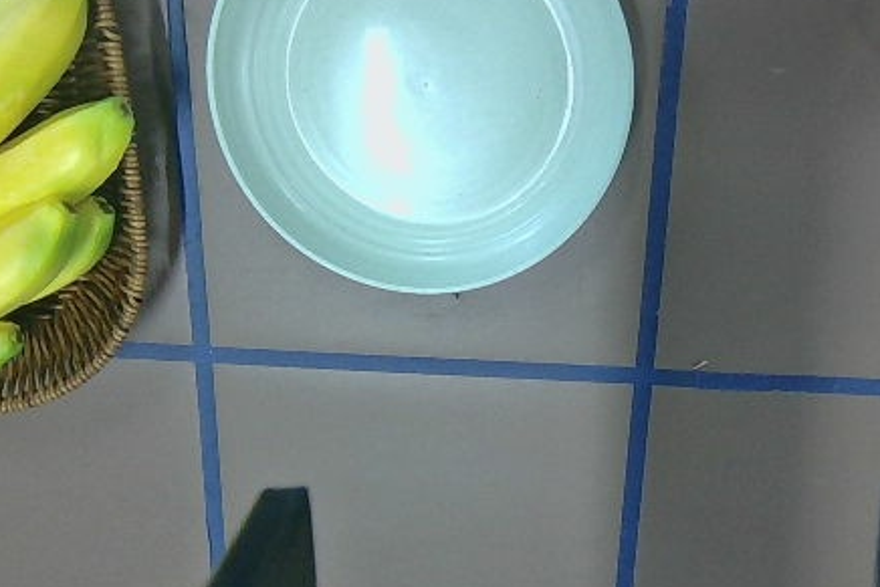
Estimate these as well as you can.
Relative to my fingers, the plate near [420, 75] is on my left.
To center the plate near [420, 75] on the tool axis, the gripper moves 7 centimetres to the left and 7 centimetres up.
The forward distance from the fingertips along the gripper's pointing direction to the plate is 31 centimetres.
